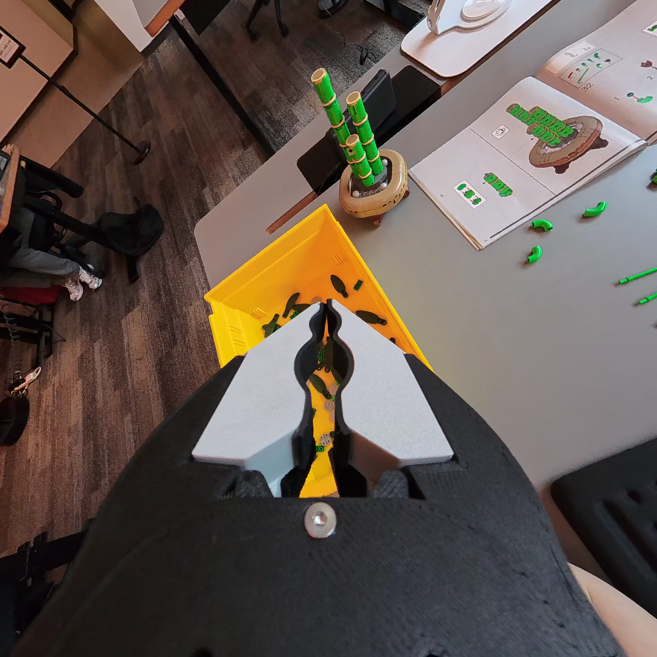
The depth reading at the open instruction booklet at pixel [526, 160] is 35.2 centimeters.
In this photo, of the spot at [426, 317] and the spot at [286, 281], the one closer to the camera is the spot at [426, 317].
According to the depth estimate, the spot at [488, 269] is 33.9 centimeters from the camera.
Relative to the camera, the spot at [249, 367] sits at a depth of 9.1 centimeters.
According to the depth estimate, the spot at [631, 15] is 34.6 centimeters from the camera.
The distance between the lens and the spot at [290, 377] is 8.7 centimeters.
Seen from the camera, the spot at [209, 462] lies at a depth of 6.4 centimeters.
